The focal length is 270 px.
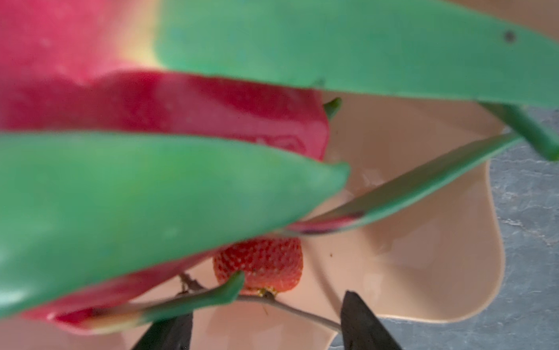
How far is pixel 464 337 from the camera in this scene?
0.217 meters

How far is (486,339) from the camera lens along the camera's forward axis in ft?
0.725

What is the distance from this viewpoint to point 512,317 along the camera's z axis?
0.216m

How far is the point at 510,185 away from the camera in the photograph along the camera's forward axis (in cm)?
17.2
